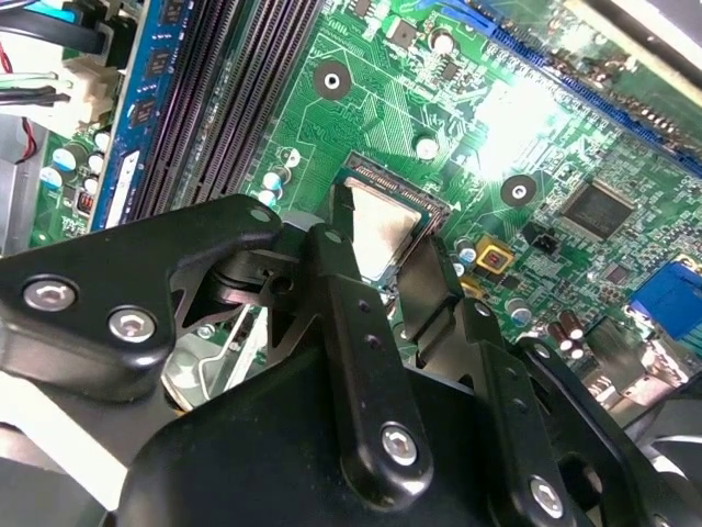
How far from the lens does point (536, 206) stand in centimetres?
15.8

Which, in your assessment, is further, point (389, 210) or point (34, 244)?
point (34, 244)

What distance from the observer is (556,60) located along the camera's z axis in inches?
4.39

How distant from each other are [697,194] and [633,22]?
4.54 inches

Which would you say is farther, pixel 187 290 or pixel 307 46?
pixel 307 46

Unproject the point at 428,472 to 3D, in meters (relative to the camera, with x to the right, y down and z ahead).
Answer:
(0.012, 0.031, 0.064)

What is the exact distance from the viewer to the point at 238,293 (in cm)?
10.8

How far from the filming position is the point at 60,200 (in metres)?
0.166

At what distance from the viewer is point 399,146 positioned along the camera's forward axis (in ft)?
0.492

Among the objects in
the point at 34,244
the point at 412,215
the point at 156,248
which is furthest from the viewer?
the point at 34,244

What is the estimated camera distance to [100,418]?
2.43 inches

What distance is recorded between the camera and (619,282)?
0.172 m

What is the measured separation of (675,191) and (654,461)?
0.092 m

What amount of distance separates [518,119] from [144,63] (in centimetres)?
11.4

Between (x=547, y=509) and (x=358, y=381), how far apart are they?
3.5cm

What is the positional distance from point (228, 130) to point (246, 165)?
0.013 meters

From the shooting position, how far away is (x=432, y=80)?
0.455 ft

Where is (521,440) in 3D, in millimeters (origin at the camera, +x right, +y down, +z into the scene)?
(31, 32, 77)

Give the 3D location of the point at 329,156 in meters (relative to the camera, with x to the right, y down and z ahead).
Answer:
(-0.007, -0.037, 0.153)

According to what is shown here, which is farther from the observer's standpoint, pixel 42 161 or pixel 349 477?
pixel 42 161

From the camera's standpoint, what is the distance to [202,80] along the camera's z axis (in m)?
0.138

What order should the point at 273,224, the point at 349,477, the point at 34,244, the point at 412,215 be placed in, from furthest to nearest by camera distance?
the point at 34,244 → the point at 412,215 → the point at 273,224 → the point at 349,477
